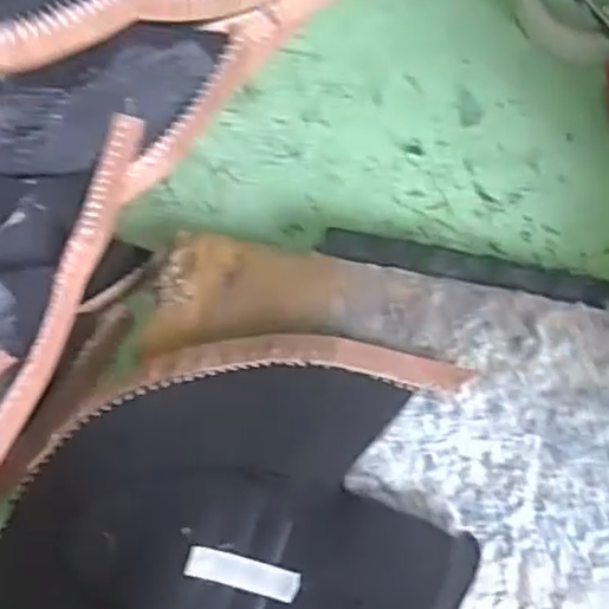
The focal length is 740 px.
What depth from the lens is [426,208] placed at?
1.429ft

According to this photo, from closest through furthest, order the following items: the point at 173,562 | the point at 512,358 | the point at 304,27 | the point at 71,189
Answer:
the point at 173,562 → the point at 512,358 → the point at 71,189 → the point at 304,27

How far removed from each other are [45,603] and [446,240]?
0.893ft

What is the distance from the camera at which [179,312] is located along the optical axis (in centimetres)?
39.9

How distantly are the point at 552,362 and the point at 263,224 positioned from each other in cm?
18.4

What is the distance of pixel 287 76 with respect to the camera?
0.476m

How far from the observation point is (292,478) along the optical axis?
34.9 centimetres

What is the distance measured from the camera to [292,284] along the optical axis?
396 millimetres

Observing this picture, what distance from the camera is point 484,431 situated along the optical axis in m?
0.356

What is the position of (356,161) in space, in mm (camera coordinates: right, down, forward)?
(32, -86, 450)

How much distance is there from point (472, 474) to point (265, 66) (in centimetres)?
28.4

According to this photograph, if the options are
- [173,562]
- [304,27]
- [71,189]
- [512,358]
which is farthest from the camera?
[304,27]

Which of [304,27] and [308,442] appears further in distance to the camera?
[304,27]

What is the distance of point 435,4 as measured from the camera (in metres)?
0.484

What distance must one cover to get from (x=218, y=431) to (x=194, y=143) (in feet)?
0.629

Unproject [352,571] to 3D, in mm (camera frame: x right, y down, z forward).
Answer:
(22, 122, 330)

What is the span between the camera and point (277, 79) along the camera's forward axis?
1.561ft

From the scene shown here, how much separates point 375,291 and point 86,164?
18.0 cm

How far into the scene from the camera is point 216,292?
1.313 ft

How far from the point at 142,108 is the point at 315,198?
113 millimetres

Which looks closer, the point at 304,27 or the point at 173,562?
the point at 173,562

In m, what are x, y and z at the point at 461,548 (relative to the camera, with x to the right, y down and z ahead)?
(0.072, 0.111, 0.326)

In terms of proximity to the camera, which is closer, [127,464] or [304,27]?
[127,464]
